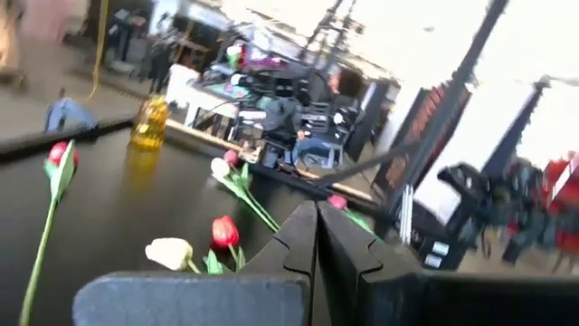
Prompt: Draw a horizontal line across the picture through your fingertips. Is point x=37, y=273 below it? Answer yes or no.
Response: yes

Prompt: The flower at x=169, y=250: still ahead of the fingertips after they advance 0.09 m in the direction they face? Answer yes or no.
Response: yes

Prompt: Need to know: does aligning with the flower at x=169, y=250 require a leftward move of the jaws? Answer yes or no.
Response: yes

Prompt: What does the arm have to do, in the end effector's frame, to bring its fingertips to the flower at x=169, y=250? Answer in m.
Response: 0.150 m to the left, 0.150 m down, 0.184 m forward

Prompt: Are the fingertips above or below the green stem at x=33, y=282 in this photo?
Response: above

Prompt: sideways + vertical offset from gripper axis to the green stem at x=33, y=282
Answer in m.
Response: 0.240 m to the left, 0.130 m down

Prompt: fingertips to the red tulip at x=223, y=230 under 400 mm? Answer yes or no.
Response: yes

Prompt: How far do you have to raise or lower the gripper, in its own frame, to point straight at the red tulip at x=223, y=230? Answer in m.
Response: 0.168 m down

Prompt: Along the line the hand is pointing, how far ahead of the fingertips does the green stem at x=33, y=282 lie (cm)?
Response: around 11.0 cm

